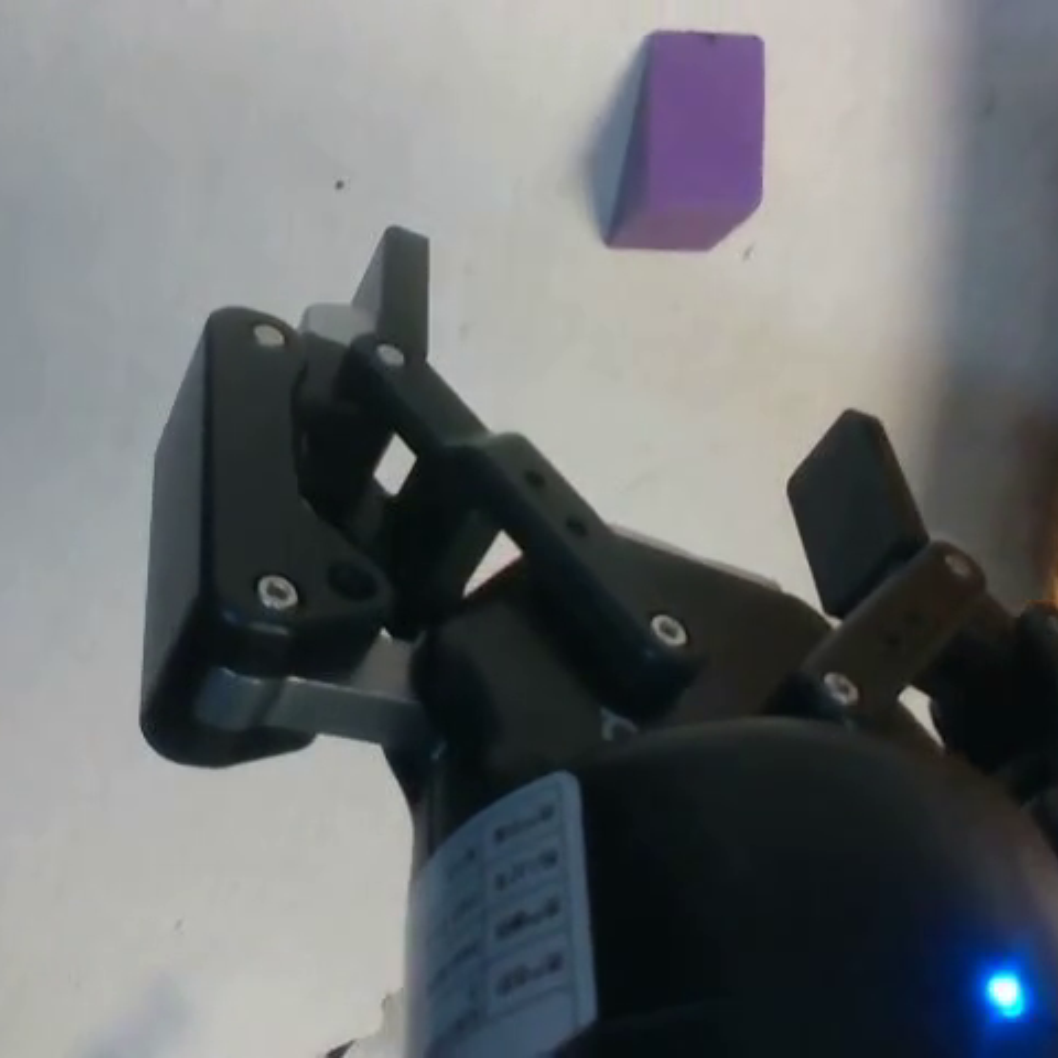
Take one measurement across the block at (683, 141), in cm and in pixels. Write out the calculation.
Real size ≈ 3.3 cm
Opposite edges: (630, 137), (764, 148)
Apparent size = √((764 - 630)² + (148 - 137)²) = 134 px
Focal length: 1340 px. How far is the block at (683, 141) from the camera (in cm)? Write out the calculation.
Depth = focal length × real size / apparent size = 1340 × 3.3 / 134 = 33.0 cm
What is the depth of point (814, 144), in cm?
35.4
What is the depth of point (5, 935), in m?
0.570
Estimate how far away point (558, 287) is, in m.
0.377
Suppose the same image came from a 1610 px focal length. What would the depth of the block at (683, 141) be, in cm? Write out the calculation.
Depth = focal length × real size / apparent size = 1610 × 3.3 / 134 = 39.6 cm
